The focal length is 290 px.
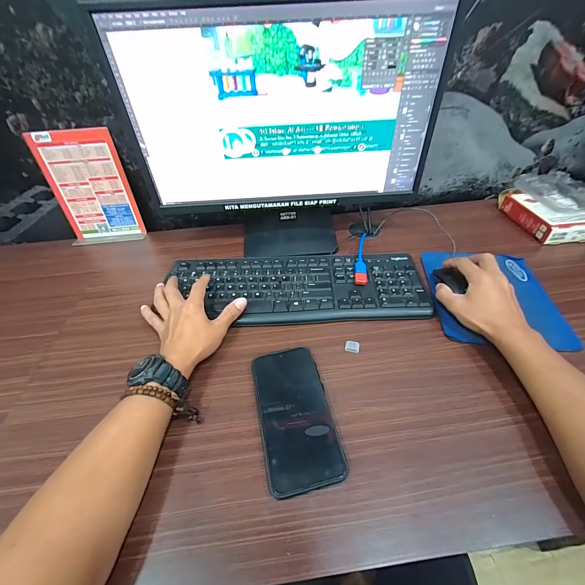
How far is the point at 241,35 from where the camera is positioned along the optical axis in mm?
392

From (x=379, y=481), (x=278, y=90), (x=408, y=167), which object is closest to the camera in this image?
(x=379, y=481)

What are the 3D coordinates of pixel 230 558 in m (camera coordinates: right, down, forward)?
(-0.054, 0.233, 0.251)

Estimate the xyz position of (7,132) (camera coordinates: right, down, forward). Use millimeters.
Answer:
(-520, -291, 522)

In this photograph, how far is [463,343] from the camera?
39.8cm

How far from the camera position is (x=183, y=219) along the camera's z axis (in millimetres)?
673

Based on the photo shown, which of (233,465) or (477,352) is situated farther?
(477,352)

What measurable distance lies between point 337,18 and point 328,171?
0.23 meters

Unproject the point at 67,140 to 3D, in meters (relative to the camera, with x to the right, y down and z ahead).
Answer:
(-0.425, -0.287, 0.542)

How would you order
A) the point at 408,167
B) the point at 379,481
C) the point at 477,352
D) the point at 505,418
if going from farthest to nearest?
1. the point at 408,167
2. the point at 477,352
3. the point at 505,418
4. the point at 379,481

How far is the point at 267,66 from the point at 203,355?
1.374 feet

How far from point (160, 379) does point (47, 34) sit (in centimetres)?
56.5

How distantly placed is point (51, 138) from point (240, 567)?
0.73 metres

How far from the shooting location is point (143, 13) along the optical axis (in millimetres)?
372

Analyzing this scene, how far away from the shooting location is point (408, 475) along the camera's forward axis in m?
0.29

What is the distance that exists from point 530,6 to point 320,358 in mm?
699

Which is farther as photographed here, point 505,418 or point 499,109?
point 499,109

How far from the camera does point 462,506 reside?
0.27 metres

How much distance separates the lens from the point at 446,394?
0.35 metres

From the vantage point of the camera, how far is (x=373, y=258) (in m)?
0.52

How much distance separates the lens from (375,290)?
0.46m

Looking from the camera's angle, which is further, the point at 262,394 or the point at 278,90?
the point at 278,90

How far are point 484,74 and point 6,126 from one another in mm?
892
